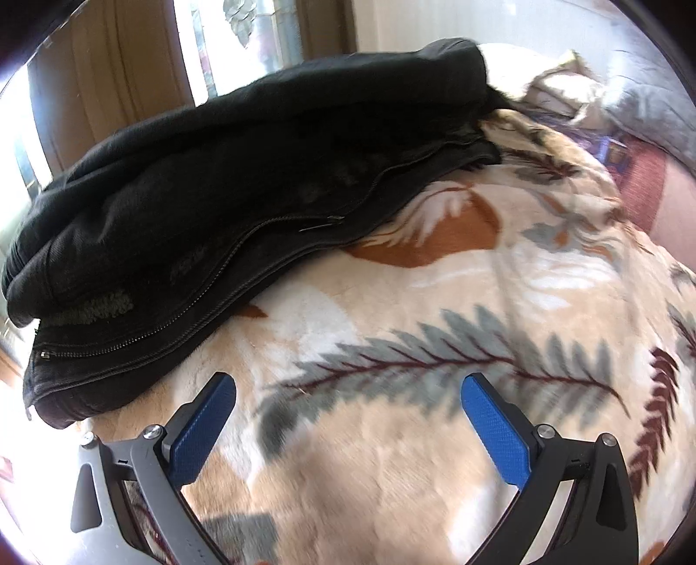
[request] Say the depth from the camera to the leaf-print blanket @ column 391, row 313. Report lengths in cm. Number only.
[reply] 14.5
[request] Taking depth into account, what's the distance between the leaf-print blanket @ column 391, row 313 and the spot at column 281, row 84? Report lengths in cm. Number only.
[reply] 15.7
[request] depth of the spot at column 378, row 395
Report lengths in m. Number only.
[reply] 0.115
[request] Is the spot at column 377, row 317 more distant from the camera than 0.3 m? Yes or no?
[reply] no
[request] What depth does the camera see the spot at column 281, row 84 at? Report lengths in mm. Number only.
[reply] 121
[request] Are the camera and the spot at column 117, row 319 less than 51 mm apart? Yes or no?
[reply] no
